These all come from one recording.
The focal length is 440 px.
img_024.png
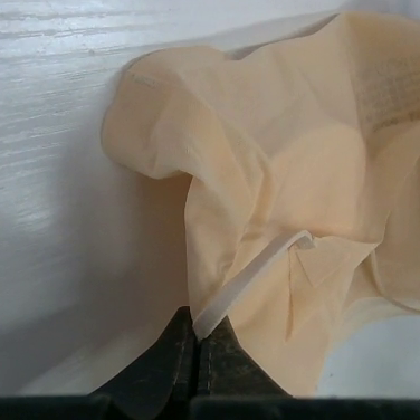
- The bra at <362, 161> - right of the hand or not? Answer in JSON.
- {"value": true}
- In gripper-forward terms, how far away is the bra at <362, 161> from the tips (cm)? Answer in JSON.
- {"value_cm": 7.6}
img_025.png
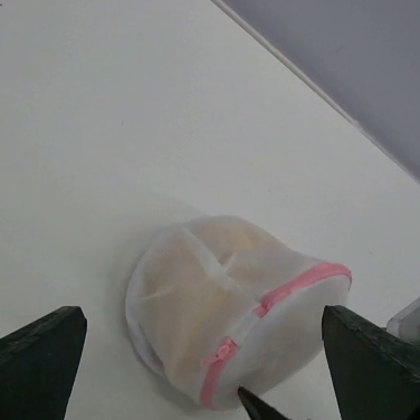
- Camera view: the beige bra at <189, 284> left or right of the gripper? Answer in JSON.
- {"value": "left"}
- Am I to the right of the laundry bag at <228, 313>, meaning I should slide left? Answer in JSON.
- {"value": false}
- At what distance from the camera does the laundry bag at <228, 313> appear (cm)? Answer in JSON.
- {"value_cm": 30.8}
